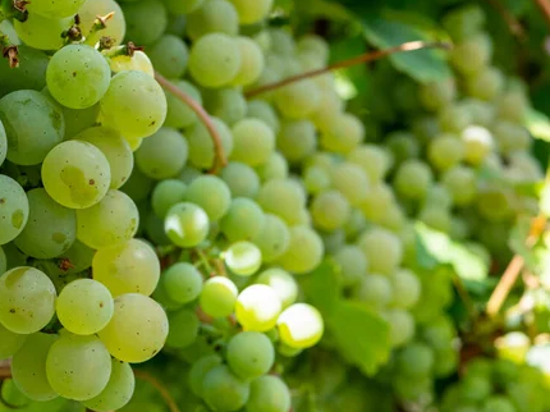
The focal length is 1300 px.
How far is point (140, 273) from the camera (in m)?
0.26
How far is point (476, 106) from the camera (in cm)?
47.1
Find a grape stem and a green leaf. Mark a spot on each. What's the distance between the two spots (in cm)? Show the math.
Grape stem: at (349, 64), depth ≈ 38.7 cm
Green leaf: at (406, 59), depth ≈ 43.9 cm
Offset across the image ≈ 2.7 cm
Depth offset = 43.9 - 38.7 = 5.2 cm
Total distance = sqrt(offset across the image^2 + depth offset^2) = sqrt(2.7^2 + 5.2^2) = 5.9 cm
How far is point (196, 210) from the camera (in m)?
0.30
